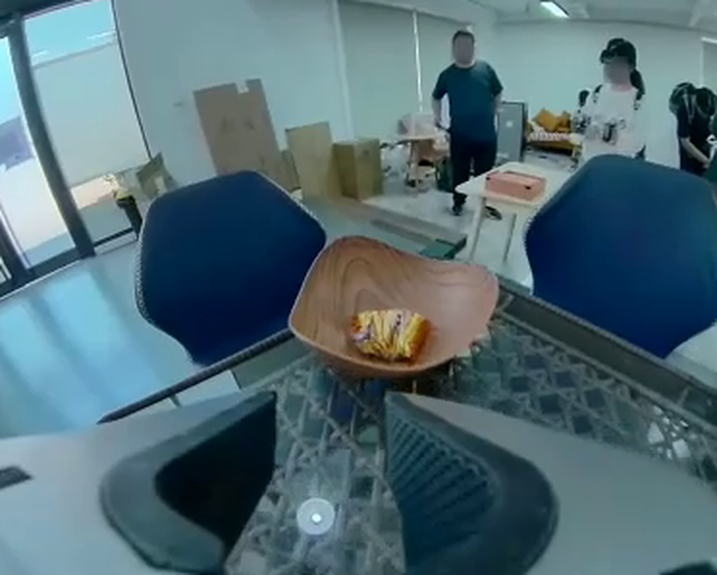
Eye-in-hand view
From the viewpoint of this photo, the small silver disc @ (317, 516) is 0.23 m away.
From where the picture was taken, the bowl @ (392, 298) is about 0.44 m away.
Comparing how far pixel (349, 53) and pixel (89, 276) are from the camera, the farther is pixel (349, 53).
In this image, the depth of pixel (430, 41) is roughly 3.77 m.
Measured from the camera, pixel (93, 39) is 1.50 m away.
